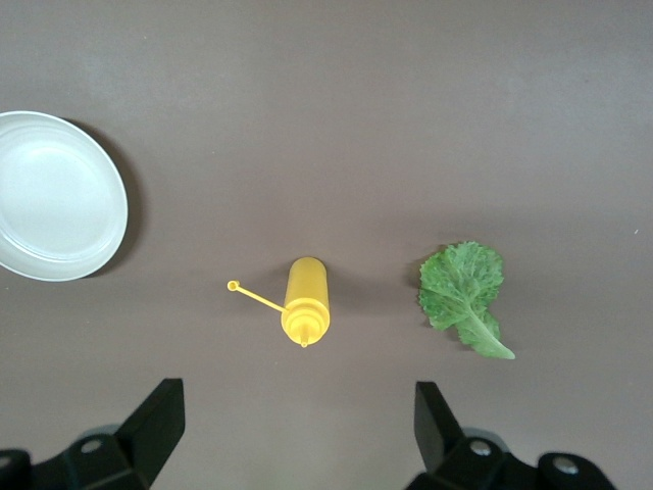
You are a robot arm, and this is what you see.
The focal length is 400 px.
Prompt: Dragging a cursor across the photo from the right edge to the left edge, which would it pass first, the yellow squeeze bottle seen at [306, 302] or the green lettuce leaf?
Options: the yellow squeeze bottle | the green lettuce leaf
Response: the green lettuce leaf

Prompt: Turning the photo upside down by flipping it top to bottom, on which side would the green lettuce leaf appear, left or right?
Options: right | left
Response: right

